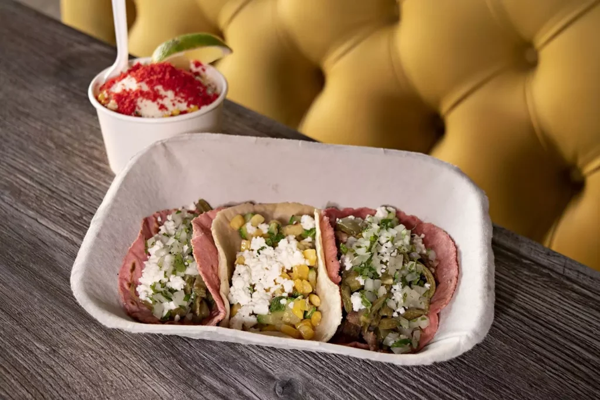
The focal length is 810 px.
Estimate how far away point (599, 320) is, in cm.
44.6
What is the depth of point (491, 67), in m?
0.58
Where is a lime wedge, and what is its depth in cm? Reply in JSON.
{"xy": [194, 44], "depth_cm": 51.8}
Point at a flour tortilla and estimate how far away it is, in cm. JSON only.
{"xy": [233, 246], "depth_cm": 46.3}
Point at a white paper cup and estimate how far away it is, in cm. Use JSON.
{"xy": [152, 128], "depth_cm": 49.6}
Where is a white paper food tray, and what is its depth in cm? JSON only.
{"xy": [302, 184], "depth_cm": 47.5}
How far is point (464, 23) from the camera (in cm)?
57.8
